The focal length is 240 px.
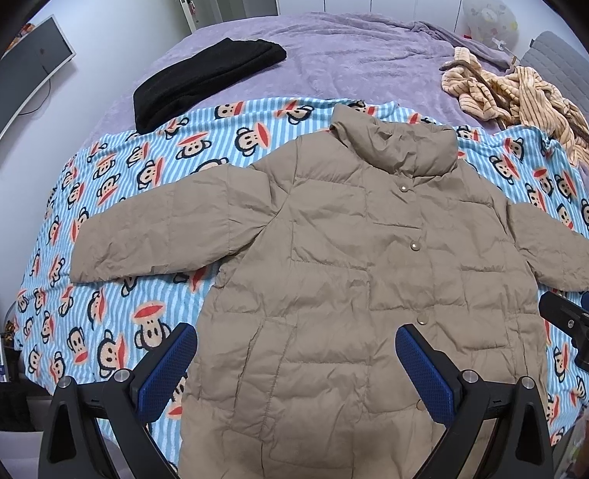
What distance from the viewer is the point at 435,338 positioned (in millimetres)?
229

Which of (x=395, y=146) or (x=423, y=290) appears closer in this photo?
(x=423, y=290)

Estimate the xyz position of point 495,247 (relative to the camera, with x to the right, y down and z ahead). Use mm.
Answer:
(325, 5, 284)

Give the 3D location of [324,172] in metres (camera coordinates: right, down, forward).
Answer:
(0.044, -0.100, 0.343)

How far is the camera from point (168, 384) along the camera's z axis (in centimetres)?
7.4

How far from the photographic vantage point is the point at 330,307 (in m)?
0.27

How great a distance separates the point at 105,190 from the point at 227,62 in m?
0.47

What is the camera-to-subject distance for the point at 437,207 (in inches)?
13.14

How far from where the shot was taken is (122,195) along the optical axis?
39.5 centimetres

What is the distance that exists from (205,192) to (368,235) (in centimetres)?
24.4

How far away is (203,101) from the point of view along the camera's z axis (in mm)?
526

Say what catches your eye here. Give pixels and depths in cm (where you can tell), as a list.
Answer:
- tan quilted jacket (350, 271): 29.0 cm
- monitor (19, 74)
- folded black garment (204, 82): 49.4 cm
- blue striped monkey-print blanket (138, 174): 40.7 cm
- purple bedspread (350, 63): 55.3 cm

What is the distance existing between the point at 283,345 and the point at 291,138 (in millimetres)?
350

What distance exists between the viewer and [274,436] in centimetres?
19.8

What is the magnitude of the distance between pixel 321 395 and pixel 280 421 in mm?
57

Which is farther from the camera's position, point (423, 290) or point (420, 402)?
point (423, 290)

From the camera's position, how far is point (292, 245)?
1.004 ft

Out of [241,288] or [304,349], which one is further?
[241,288]
